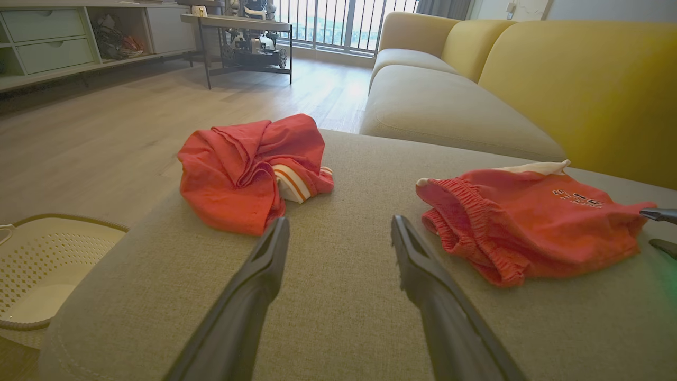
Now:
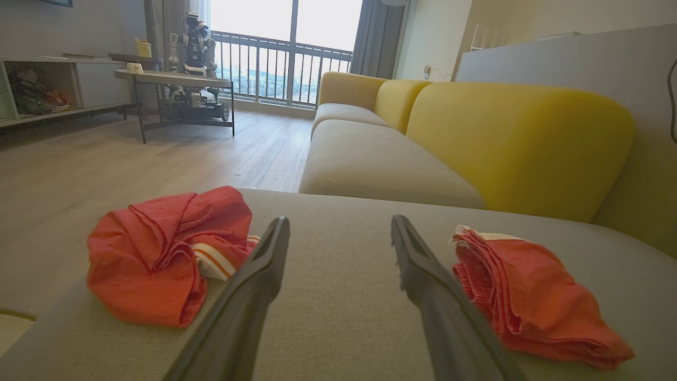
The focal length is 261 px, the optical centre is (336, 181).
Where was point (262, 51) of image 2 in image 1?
out of view
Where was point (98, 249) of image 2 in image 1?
[189, 160]
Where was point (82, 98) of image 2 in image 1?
[154, 44]
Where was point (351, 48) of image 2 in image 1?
out of view
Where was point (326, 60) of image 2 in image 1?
[389, 2]
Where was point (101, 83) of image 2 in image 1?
[170, 29]
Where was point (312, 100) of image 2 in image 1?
[371, 47]
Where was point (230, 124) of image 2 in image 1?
[288, 71]
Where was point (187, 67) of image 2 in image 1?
[247, 11]
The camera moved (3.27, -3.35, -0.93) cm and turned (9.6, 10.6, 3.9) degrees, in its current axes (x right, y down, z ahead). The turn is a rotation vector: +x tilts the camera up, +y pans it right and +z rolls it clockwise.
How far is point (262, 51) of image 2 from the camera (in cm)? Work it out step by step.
Same point in image 1: out of view, so can't triangulate
Estimated depth ≈ 341.5 cm
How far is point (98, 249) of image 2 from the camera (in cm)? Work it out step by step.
Same point in image 1: (189, 160)
Lens distortion: too large to triangulate
Estimated depth ≈ 24.5 cm
